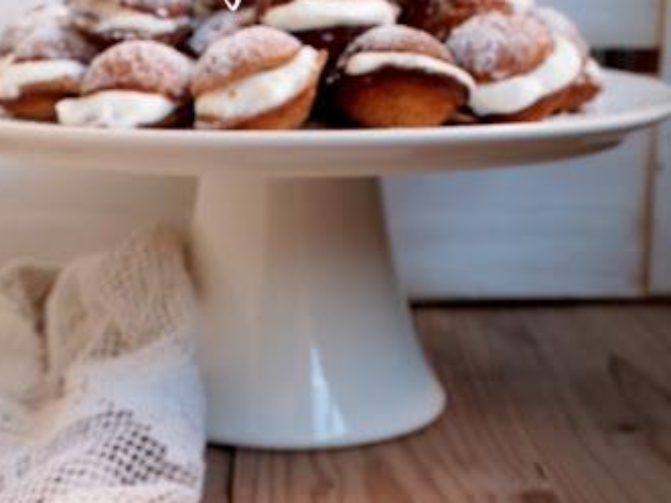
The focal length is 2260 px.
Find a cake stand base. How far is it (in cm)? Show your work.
Location: (305, 315)
Opposite edges: (252, 173), (353, 443)
Span in the image = √((353 - 252)² + (443 - 173)²) = 288 px
Real span ≈ 12.1 cm
Distance from the camera = focal length × real span / span in the image = 2260 × 12.1 / 288 = 95.0 cm
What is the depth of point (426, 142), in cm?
80.5
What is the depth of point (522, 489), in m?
0.90
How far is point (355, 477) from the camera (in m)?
0.92
